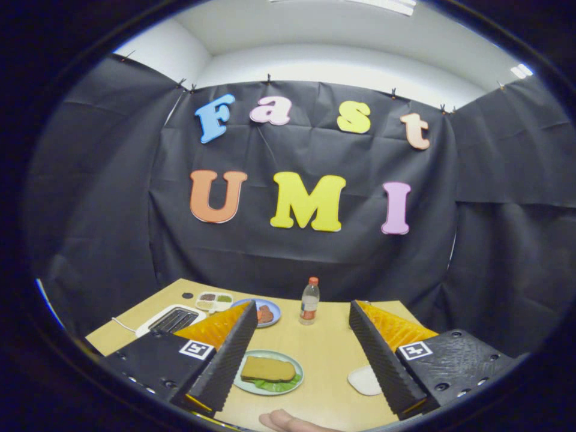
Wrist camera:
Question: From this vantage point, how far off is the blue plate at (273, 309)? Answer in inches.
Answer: In this image, the depth of the blue plate at (273, 309) is roughly 27.0 inches.

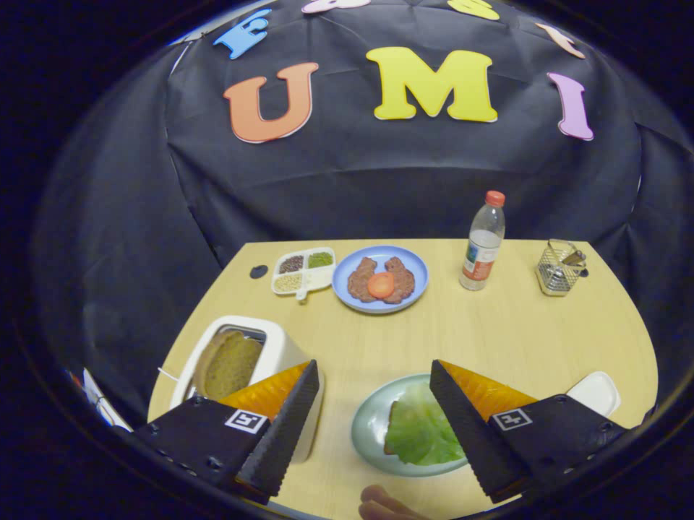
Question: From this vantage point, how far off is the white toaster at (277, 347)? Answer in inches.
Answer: In this image, the depth of the white toaster at (277, 347) is roughly 8.5 inches.

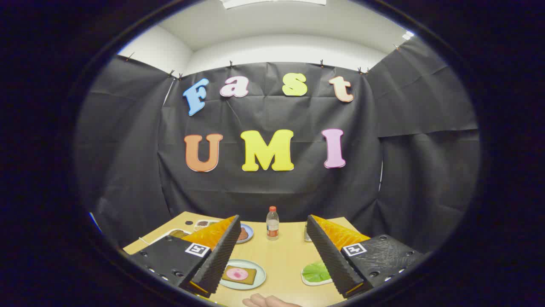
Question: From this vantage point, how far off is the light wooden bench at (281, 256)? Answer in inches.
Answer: In this image, the depth of the light wooden bench at (281, 256) is roughly 17.5 inches.

